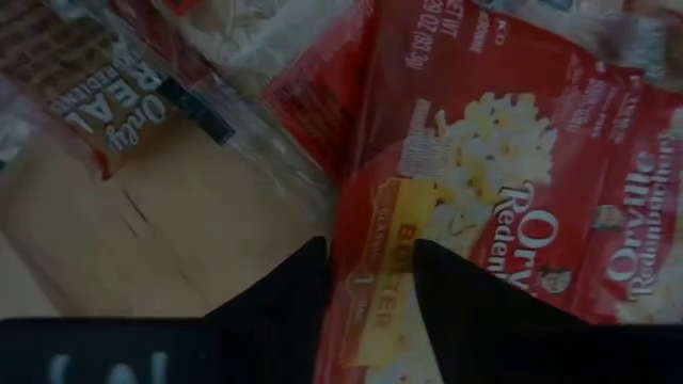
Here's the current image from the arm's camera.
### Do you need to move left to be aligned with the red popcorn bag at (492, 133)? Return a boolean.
false

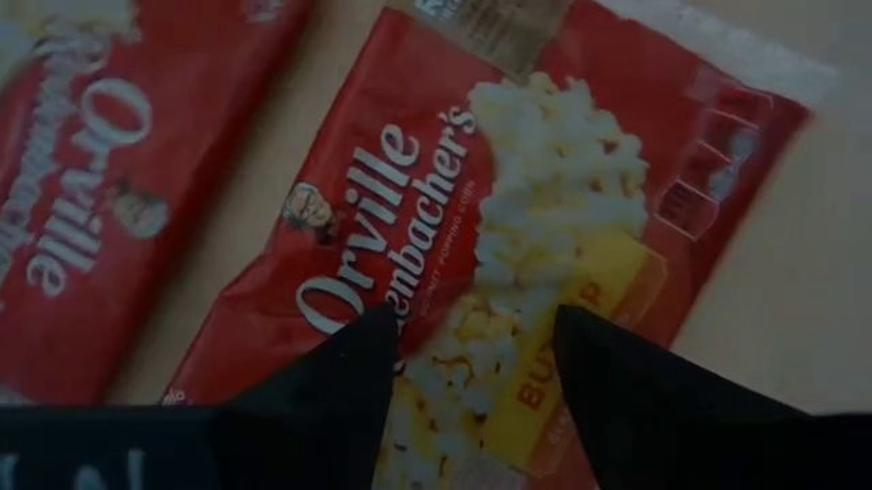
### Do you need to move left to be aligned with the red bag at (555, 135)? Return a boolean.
false

